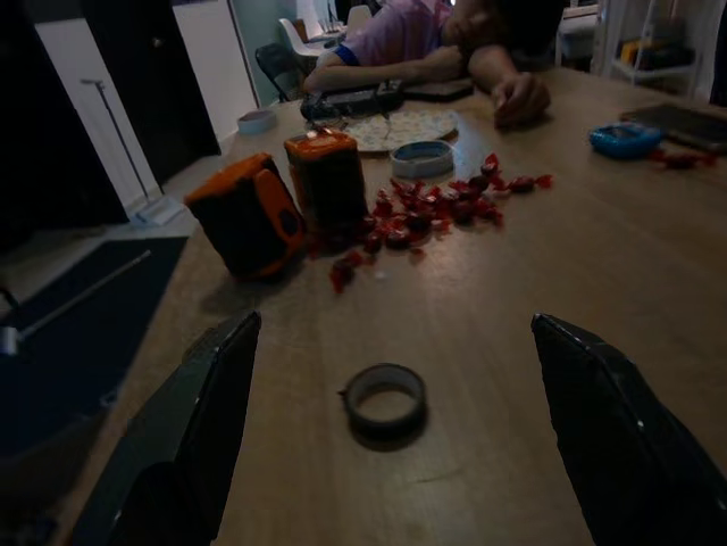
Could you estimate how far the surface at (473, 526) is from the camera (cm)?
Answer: Around 19.8 centimeters.
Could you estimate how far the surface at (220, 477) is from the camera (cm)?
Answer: Around 7.8 centimeters.
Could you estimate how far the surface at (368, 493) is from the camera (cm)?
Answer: Around 22.0 centimeters.
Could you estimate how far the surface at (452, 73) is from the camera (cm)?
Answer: Around 89.5 centimeters.
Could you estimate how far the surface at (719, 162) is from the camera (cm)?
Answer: Around 44.7 centimeters.
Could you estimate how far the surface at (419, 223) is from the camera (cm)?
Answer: Around 42.8 centimeters.
